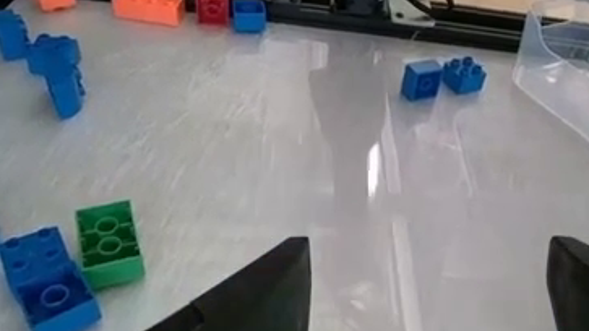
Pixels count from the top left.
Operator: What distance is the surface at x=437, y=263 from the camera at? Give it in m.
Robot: 0.352 meters
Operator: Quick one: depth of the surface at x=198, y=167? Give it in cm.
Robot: 41.1 centimeters
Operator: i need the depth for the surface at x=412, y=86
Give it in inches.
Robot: 19.1 inches
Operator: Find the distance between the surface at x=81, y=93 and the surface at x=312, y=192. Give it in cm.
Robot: 21.1 centimeters
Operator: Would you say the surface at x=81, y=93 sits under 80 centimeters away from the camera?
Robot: yes
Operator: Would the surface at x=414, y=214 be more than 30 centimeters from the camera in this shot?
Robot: yes
